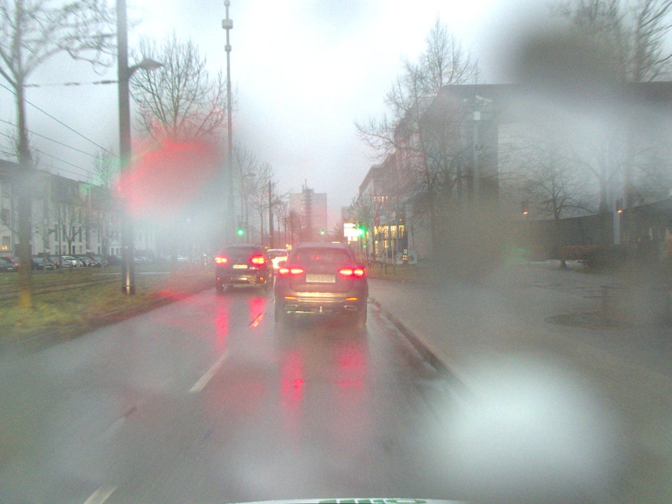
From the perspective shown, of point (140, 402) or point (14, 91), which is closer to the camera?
point (140, 402)

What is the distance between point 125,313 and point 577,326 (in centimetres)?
942

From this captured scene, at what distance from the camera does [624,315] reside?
41.9 ft

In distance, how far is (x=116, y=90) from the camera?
1843 cm

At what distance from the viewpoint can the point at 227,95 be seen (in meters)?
25.8

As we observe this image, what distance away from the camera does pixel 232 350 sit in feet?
33.1

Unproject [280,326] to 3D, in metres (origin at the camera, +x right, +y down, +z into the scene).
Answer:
(-1.04, 1.33, 12.68)

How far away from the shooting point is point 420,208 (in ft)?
105

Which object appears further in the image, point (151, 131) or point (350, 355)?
point (151, 131)

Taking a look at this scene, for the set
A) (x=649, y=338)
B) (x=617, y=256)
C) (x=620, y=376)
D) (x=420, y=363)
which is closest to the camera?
(x=620, y=376)

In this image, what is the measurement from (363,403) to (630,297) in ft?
17.4

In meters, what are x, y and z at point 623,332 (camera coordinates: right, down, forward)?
(4.67, 1.25, 11.01)

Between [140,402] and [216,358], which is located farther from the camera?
[216,358]

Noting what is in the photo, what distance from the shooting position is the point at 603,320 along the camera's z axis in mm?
12763

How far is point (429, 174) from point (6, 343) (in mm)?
23950

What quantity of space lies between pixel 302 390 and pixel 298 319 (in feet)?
4.08

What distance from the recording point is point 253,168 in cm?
5284

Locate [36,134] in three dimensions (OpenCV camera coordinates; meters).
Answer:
(-5.78, -2.17, 13.09)

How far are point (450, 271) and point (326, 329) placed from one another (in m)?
19.6

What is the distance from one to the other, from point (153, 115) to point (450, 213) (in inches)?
551

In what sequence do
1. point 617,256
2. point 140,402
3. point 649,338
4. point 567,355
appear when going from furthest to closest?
1. point 617,256
2. point 649,338
3. point 567,355
4. point 140,402

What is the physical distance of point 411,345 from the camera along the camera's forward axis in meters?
12.6

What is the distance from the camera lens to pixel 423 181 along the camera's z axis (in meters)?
30.9
